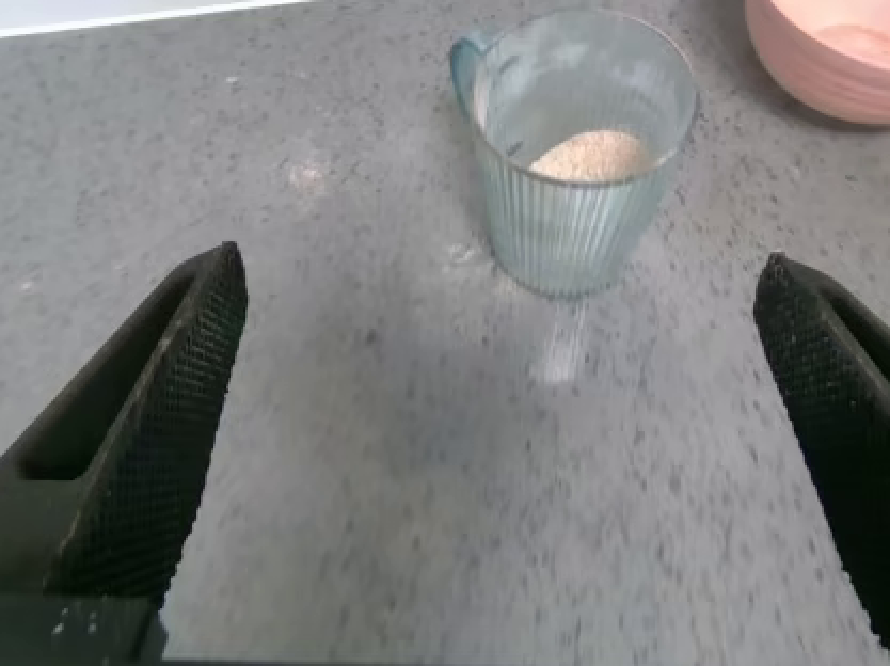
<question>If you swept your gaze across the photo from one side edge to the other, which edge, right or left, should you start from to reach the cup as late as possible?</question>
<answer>left</answer>
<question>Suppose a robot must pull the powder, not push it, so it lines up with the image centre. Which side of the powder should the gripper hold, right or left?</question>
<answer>left</answer>
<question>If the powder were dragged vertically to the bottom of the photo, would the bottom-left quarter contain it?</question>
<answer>no</answer>
